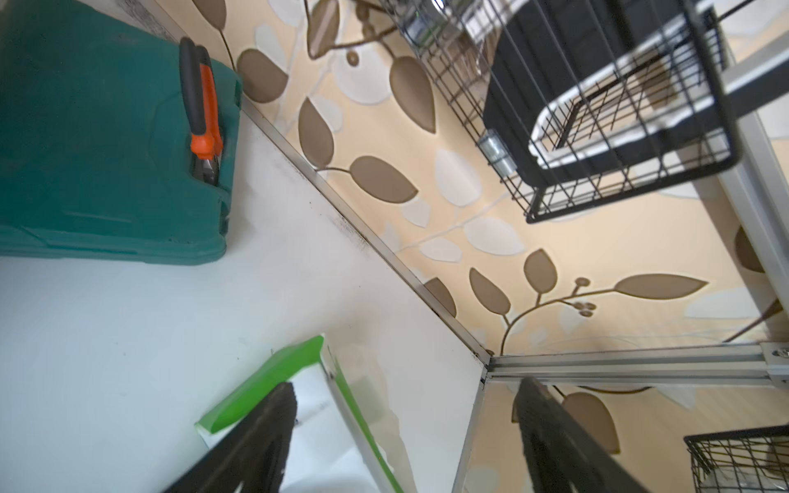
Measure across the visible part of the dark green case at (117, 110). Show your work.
Physical size ≈ 25.0 cm
Edge pixels: (109, 258), (122, 22)
Size in pixels = √((122 - 109)² + (258 - 22)²) = 236 px
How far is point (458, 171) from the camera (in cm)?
36.8
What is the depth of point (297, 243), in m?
0.413
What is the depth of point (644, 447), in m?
0.337
